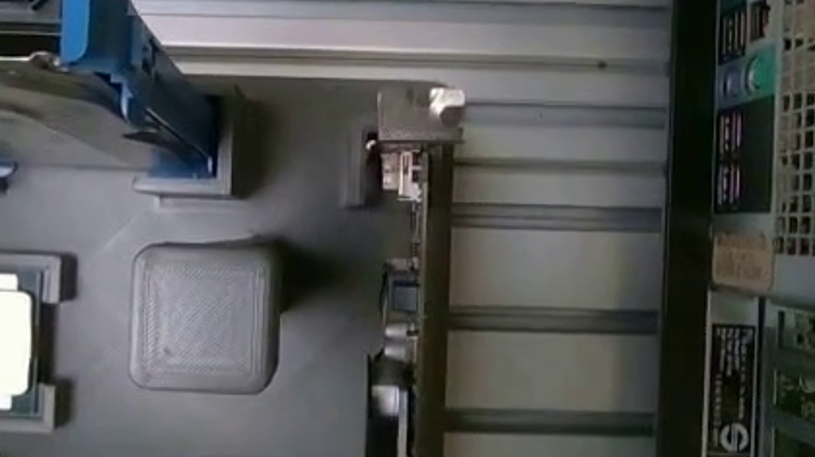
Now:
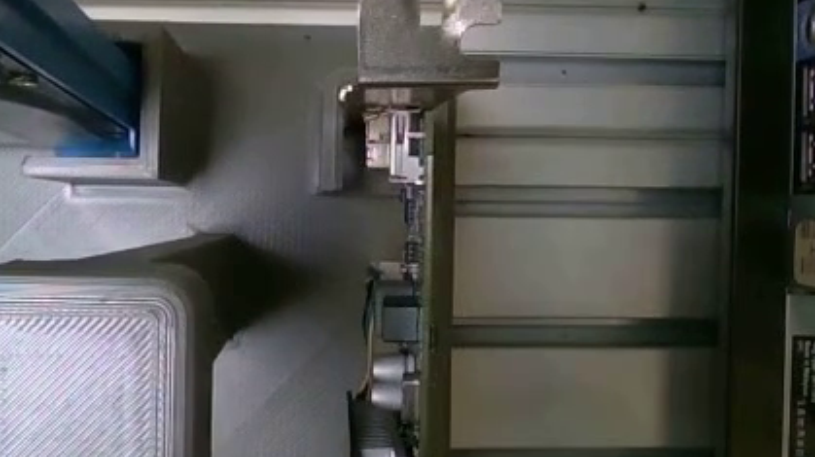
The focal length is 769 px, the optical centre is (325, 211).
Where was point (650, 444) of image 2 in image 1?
[603, 409]
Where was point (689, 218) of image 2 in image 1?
[635, 231]
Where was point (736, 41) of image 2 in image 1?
[670, 95]
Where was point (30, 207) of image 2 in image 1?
[127, 214]
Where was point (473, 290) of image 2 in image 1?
[466, 285]
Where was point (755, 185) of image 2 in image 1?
[684, 206]
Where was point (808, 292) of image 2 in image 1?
[724, 290]
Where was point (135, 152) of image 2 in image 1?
[212, 175]
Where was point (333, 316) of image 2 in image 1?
[355, 301]
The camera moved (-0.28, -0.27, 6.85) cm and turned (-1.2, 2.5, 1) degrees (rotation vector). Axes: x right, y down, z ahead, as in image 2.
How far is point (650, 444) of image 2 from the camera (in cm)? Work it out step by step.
Same point in image 1: (603, 409)
Lens distortion: small
Corrected for the turn = (603, 409) rotated by (1.2, -2.5, -1) degrees = (568, 385)
Parallax in x = 568 − 650 = -82 px
Pixels from centre = 568 − 325 = 243 px
Depth = (focal length × move right − pixels from centre × move ahead) ÷ parallax = (769 × (-0.28) − 243 × 6.85) ÷ (-82) = (-215.32 − 1664.55) ÷ (-82) = -1879.87 ÷ (-82) = 22.9 cm
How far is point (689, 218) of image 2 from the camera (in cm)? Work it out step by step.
Same point in image 1: (635, 231)
Lens distortion: small
Corrected for the turn = (635, 231) rotated by (1.2, -2.5, -1) degrees = (597, 210)
Parallax in x = 597 − 689 = -92 px
Pixels from centre = 597 − 325 = 272 px
Depth = (focal length × move right − pixels from centre × move ahead) ÷ parallax = (769 × (-0.28) − 272 × 6.85) ÷ (-92) = (-215.32 − 1863.2) ÷ (-92) = -2078.52 ÷ (-92) = 22.6 cm
